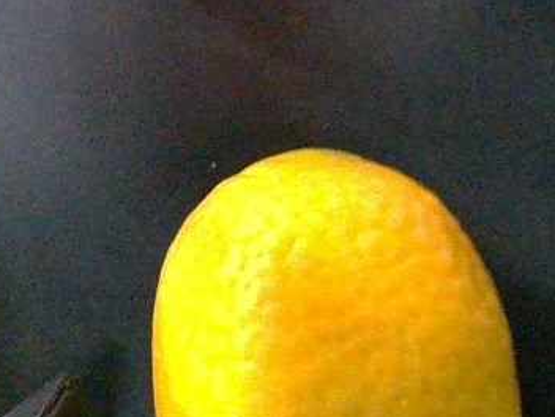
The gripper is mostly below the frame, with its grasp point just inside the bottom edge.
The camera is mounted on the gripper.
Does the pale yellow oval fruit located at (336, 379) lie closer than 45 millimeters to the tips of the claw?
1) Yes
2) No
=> 1)
